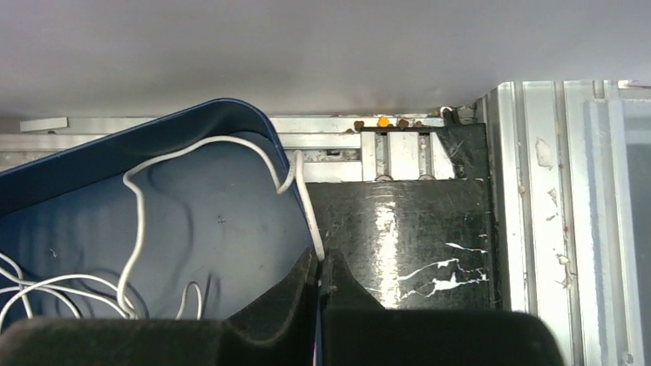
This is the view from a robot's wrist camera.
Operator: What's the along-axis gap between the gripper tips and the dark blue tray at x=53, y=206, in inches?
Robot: 2 in
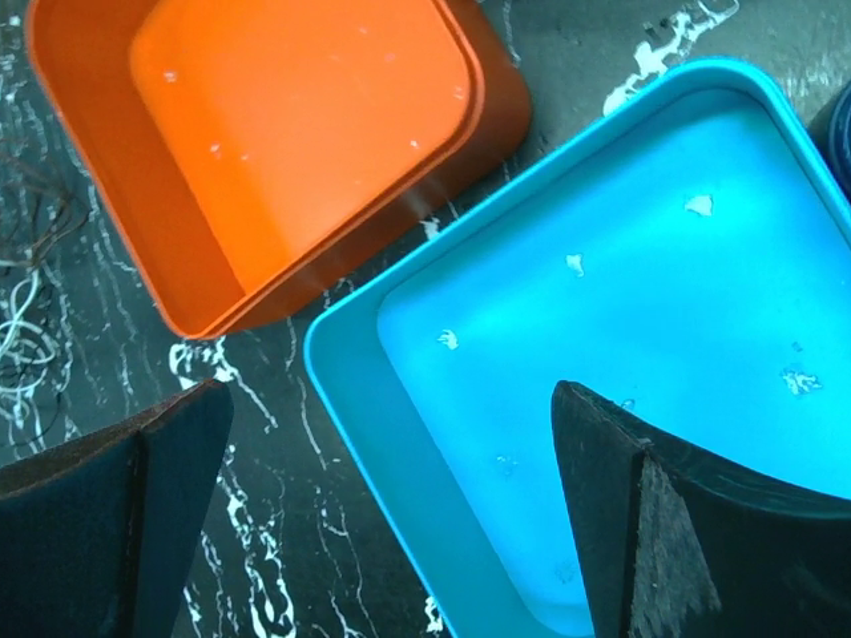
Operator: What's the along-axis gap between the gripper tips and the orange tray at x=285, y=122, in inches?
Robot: 7 in
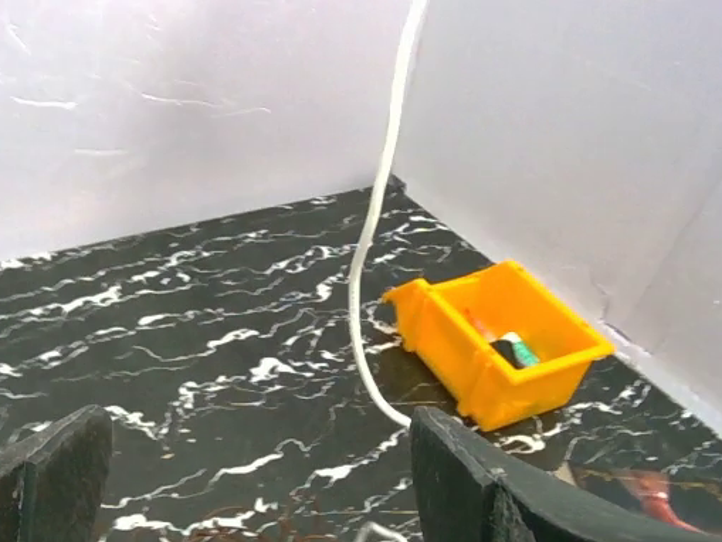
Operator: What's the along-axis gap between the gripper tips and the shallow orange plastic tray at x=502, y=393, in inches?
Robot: 8 in
